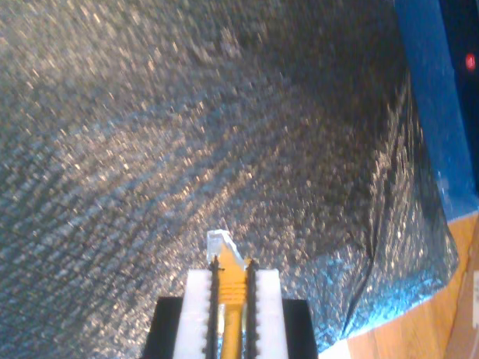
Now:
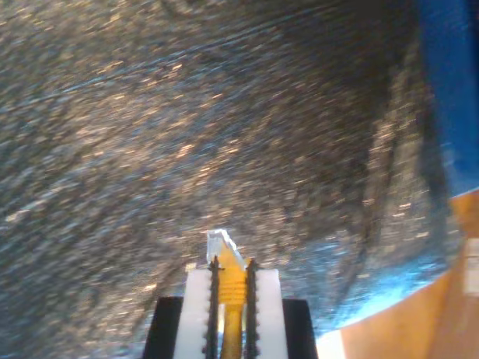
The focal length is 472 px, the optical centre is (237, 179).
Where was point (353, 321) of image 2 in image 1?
[360, 331]
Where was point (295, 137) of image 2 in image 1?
[302, 164]
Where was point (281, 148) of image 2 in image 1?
[290, 173]
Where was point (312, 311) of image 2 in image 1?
[323, 320]
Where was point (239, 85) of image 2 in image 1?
[253, 120]
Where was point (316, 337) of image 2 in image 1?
[327, 345]
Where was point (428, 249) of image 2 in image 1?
[426, 266]
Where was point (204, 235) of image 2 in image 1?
hidden
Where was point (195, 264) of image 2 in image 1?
hidden
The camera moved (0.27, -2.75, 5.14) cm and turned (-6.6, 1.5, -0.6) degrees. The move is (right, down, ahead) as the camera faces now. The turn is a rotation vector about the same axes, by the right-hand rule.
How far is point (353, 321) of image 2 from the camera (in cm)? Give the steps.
Match in image 1: (360, 331)
Lens distortion: small
With the camera's turn undone = (360, 331) rotated by (6.6, -1.5, 0.6) degrees = (342, 273)
Parallax in y = 273 - 321 = -48 px
Pixels from centre = 273 - 179 = 94 px
Depth = (focal length * move down - pixels from centre * move ahead) / parallax = (472 * (-2.75) - 94 * 5.14) / (-48) = (-1298 - 483.16) / (-48) = -1781.16 / (-48) = 37.1 cm
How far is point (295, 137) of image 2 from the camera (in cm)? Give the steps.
Match in image 1: (302, 164)
Lens distortion: small
With the camera's turn undone = (302, 164) rotated by (6.6, -1.5, 0.6) degrees = (290, 110)
Parallax in y = 110 - 137 = -27 px
Pixels from centre = 110 - 179 = -69 px
Depth = (focal length * move down - pixels from centre * move ahead) / parallax = (472 * (-2.75) - (-69) * 5.14) / (-27) = (-1298 - (-354.66)) / (-27) = -943.34 / (-27) = 34.9 cm
